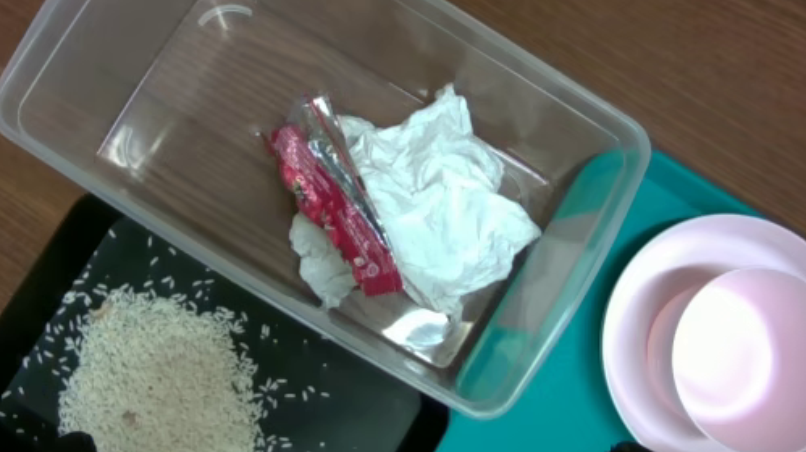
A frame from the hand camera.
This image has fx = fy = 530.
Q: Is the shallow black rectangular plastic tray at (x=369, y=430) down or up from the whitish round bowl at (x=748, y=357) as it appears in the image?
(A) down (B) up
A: A
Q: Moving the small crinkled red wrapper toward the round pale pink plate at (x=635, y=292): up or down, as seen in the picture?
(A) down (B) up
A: A
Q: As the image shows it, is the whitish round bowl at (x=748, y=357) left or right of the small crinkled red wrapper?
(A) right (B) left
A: A
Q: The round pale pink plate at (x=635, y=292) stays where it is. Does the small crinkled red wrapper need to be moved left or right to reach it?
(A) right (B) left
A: A
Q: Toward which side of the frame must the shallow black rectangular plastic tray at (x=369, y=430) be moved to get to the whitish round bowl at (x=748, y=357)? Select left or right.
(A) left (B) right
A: B
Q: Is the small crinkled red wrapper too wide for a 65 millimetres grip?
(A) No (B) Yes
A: A
